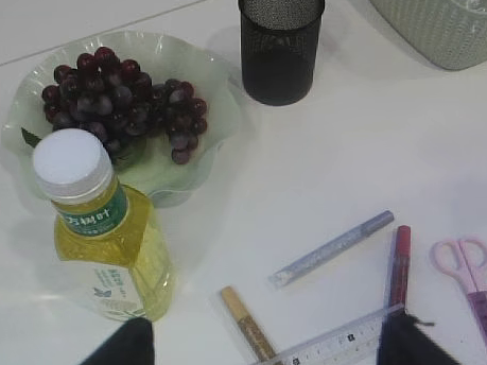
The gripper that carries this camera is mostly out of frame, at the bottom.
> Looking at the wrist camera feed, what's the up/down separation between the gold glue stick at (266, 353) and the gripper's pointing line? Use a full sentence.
In the tool frame, the up-or-down offset from the tool line to the gold glue stick at (266, 353) is 190 mm down.
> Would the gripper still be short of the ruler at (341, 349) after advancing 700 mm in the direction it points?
No
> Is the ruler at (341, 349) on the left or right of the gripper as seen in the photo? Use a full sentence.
Aligning the TCP with the ruler at (341, 349) requires a shift to the right.
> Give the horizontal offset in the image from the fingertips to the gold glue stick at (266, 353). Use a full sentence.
The left/right gap between the gripper fingers and the gold glue stick at (266, 353) measures 4 mm right.
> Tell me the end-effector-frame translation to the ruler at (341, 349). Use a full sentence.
Using the gripper's own axes, the move from the fingertips to the ruler at (341, 349) is 67 mm right, 190 mm down and 267 mm forward.
